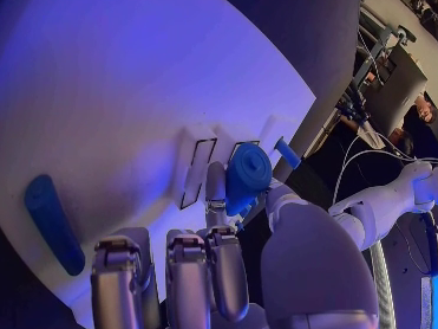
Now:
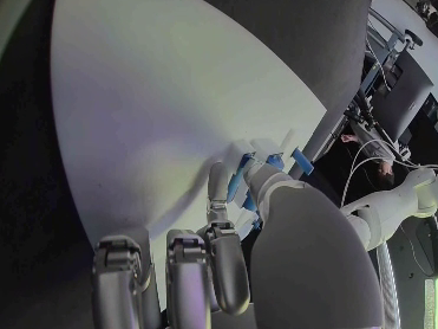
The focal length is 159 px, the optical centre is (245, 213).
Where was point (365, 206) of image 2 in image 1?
[358, 203]
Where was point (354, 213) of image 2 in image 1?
[347, 211]
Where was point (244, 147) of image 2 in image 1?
[202, 132]
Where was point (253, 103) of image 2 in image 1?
[209, 73]
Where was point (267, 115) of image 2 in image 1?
[234, 92]
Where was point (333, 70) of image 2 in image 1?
[322, 49]
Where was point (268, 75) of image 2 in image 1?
[228, 35]
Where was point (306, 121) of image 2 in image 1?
[291, 107]
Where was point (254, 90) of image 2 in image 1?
[208, 54]
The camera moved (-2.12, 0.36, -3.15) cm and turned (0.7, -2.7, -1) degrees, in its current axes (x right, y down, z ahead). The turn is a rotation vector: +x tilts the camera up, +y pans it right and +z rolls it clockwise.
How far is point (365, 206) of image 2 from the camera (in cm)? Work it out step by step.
Same point in image 1: (358, 203)
Lens distortion: too large to triangulate
Depth by eye ≈ 33.1 cm
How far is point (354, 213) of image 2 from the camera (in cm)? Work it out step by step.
Same point in image 1: (347, 211)
Lens distortion: too large to triangulate
Depth by eye ≈ 34.1 cm
